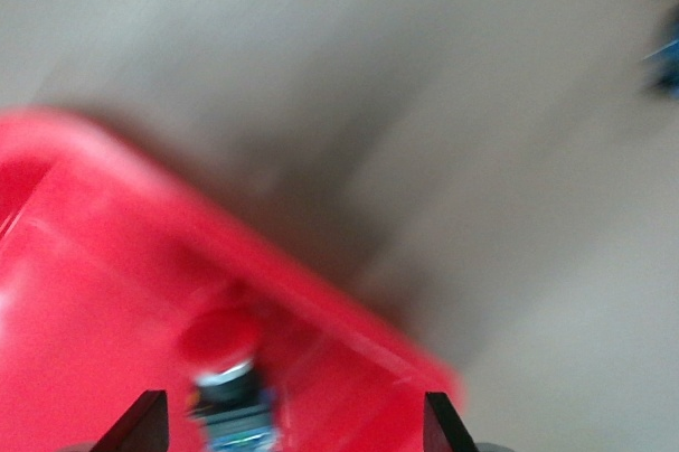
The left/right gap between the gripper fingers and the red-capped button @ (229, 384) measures 3.7 centimetres to the left.
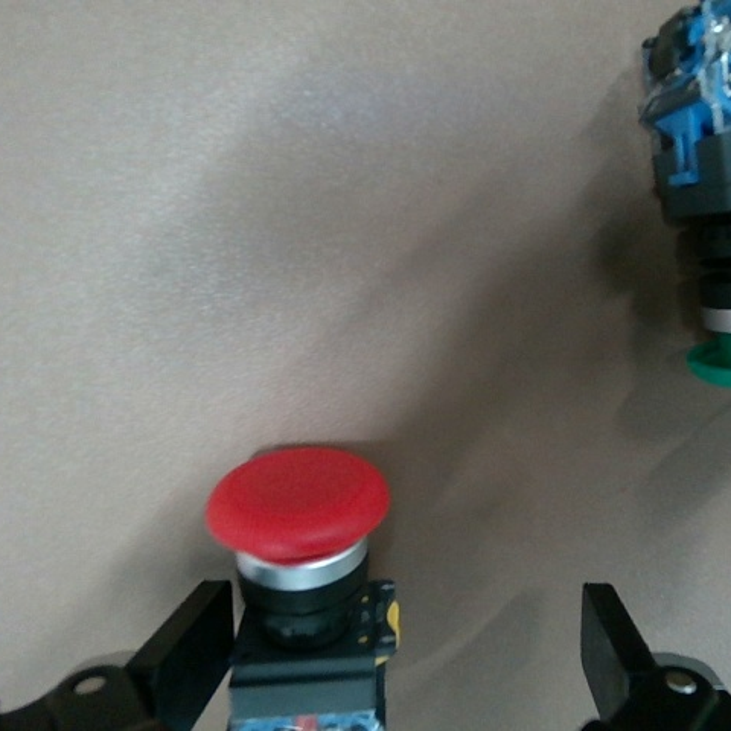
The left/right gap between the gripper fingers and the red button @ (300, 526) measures 2.1 centimetres to the left.
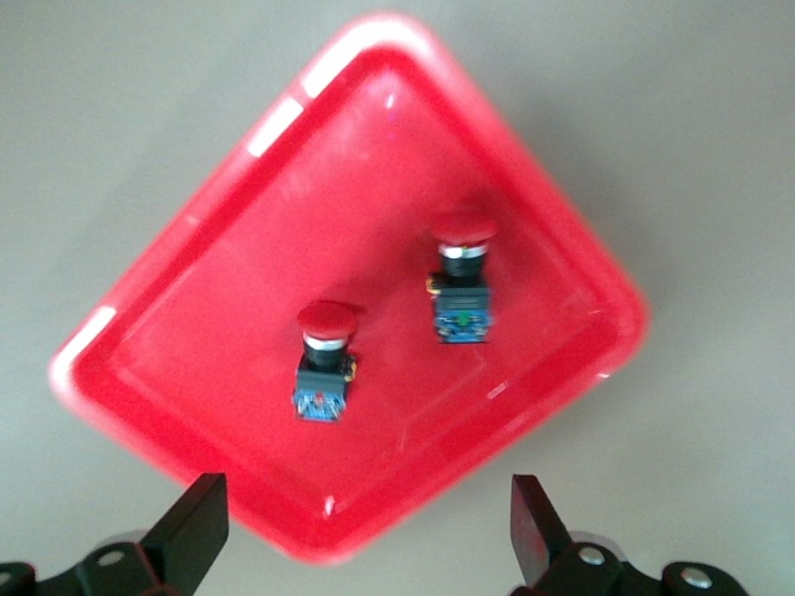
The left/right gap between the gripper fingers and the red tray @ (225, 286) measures 10.7 centimetres to the left.
